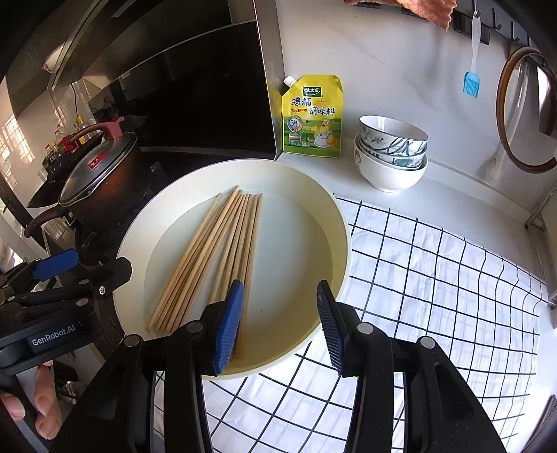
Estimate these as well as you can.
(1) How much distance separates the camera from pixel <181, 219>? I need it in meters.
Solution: 0.321 meters
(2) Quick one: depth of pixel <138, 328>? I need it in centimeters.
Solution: 18.6 centimeters
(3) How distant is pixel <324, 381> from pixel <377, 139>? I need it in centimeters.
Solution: 31.5 centimeters
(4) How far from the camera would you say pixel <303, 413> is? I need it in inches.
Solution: 6.7 inches
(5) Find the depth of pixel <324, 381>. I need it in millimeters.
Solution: 191 millimeters
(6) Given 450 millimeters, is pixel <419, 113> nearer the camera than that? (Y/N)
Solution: Y
